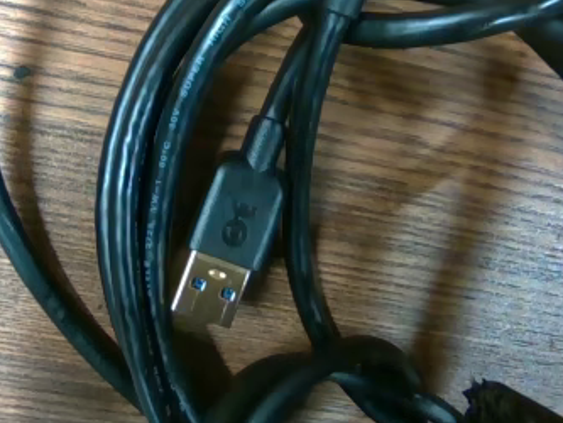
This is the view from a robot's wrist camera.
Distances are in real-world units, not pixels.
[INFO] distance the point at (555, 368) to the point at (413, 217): 5.3 cm
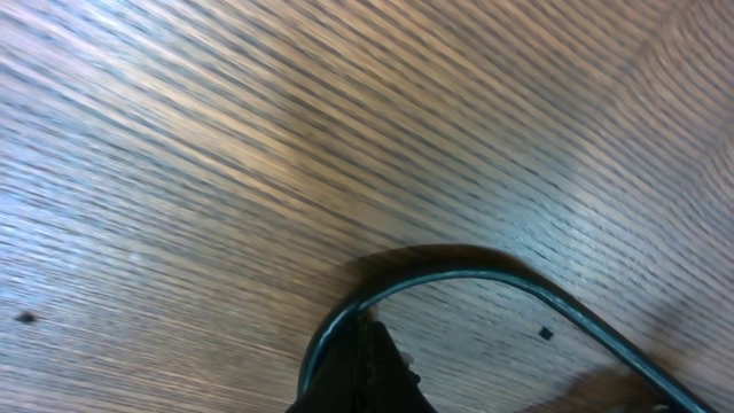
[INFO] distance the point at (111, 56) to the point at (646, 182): 12.7 cm
